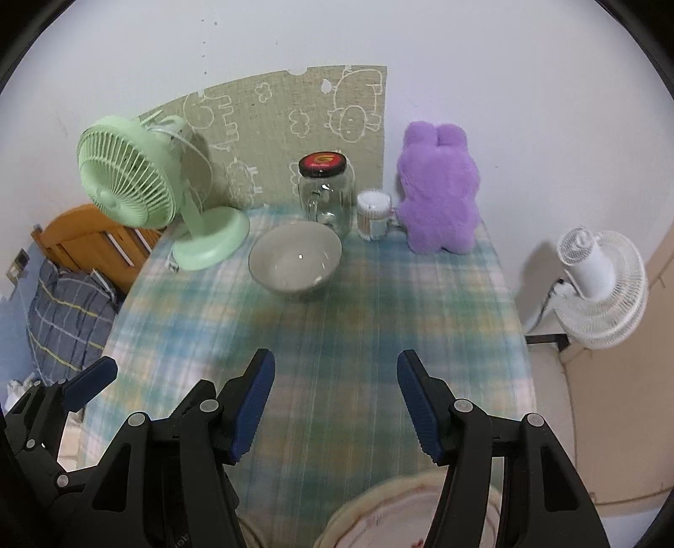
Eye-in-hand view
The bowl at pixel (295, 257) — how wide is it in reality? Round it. ~13cm.
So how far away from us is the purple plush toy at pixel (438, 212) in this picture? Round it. ~36cm.
